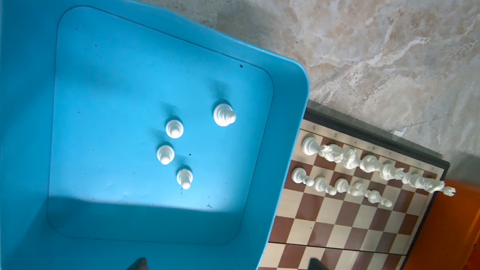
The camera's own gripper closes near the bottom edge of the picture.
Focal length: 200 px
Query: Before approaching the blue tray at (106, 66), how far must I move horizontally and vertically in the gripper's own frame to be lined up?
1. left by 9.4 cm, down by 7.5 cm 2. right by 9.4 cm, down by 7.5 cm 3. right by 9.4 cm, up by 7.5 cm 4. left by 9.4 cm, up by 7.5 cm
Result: 4
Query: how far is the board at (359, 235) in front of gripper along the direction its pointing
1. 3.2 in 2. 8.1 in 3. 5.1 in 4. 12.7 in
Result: 3
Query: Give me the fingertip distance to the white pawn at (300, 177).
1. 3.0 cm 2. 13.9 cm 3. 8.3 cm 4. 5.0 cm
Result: 2
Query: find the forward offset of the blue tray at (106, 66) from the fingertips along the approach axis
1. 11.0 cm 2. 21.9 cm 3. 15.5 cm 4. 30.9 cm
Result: 1
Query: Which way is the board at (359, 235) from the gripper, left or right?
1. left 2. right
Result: 2
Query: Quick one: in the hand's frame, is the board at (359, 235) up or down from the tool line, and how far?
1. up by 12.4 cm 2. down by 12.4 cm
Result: 2
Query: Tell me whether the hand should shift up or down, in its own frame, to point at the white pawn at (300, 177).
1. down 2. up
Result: 1
